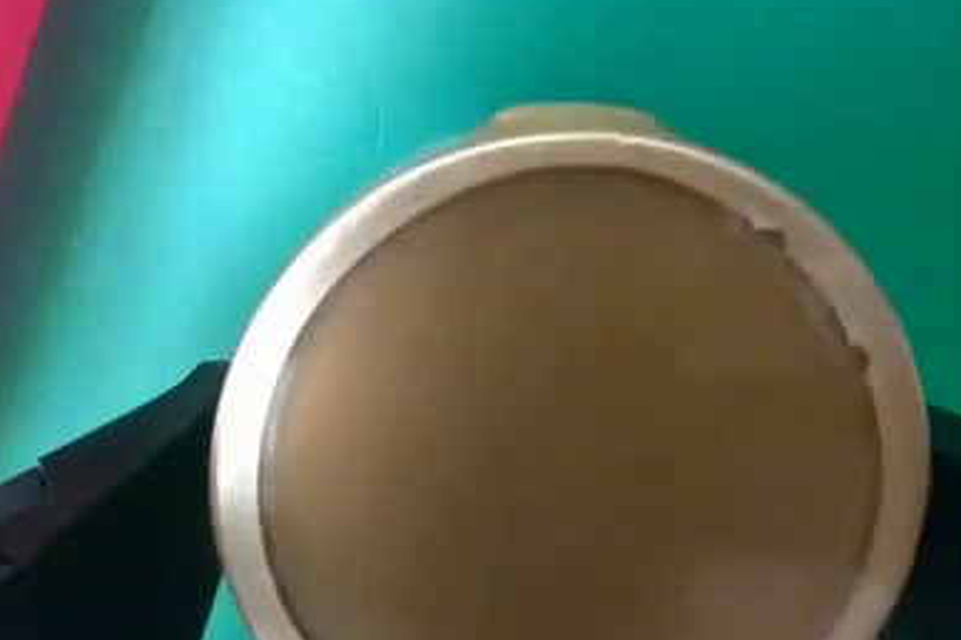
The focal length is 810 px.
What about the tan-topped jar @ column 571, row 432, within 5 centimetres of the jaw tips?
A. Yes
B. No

A

